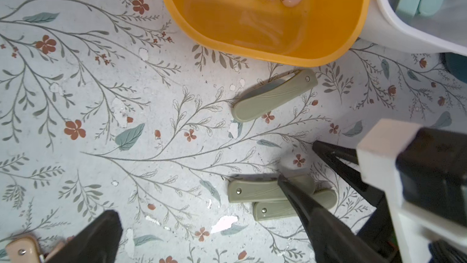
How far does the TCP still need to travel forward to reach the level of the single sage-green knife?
5 inches
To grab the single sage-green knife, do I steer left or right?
right
